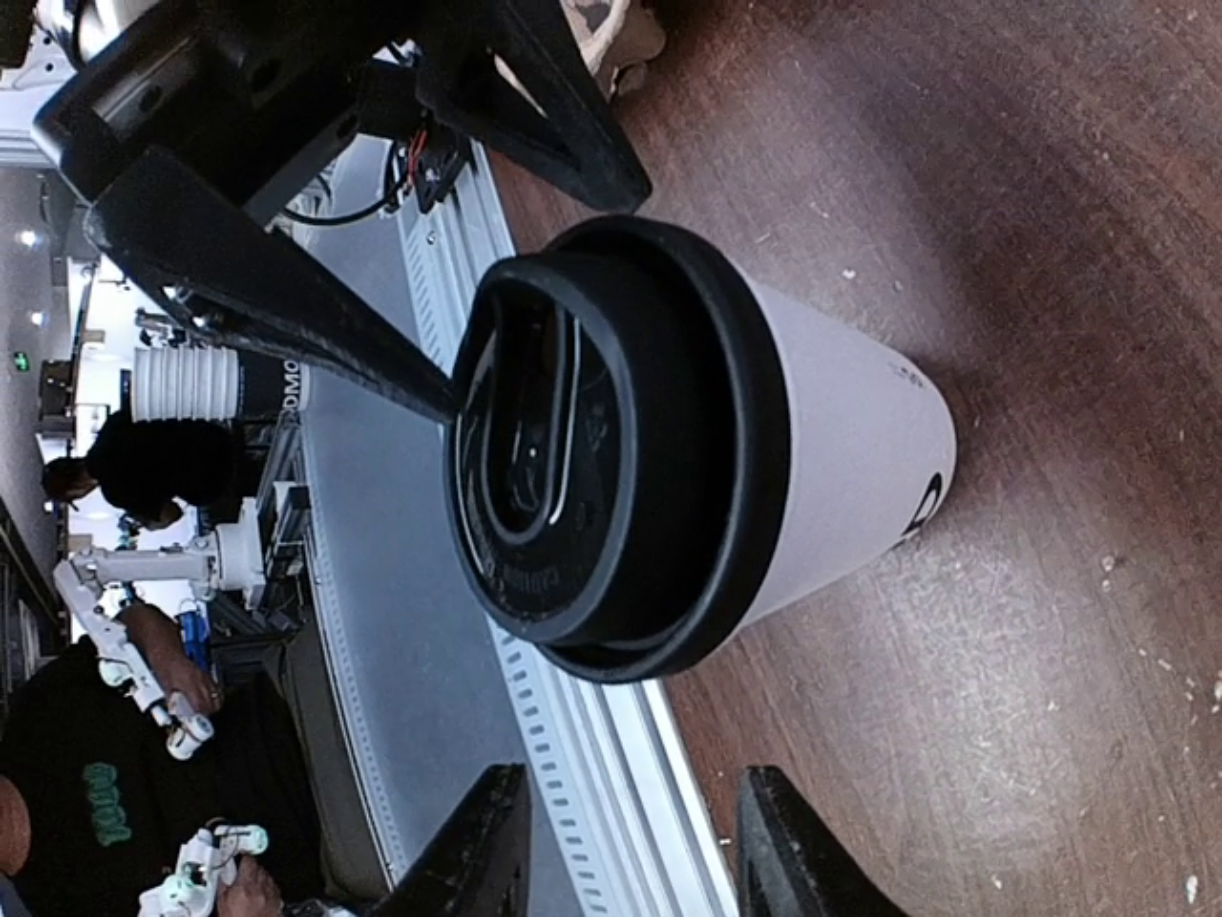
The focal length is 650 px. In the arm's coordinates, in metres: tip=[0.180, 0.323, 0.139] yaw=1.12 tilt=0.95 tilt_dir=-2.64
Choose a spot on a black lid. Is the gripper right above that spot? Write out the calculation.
Black lid: at (617, 507)
Where the gripper would land: (945, 647)
Error right in the image ≈ 0.002 m
Error up in the image ≈ 0.047 m
Image right, in the arm's axes = (cos(yaw), sin(yaw)) = (cos(1.12), sin(1.12)) = (0.436, 0.900)
Image up, in the arm's axes = (-sin(yaw), cos(yaw)) = (-0.900, 0.436)
Move = error right · image right + error up · image up = 0.002 · (0.436, 0.900) + 0.047 · (-0.900, 0.436) = (-0.041, 0.022) m
Target = tip + move = (0.180, 0.323) + (-0.041, 0.022) = (0.139, 0.345) m
Length of the move = √((-0.041)² + 0.022²) = 0.047 m
Lined up (within 0.02 m)? 0.047 ≥ 0.02, so no
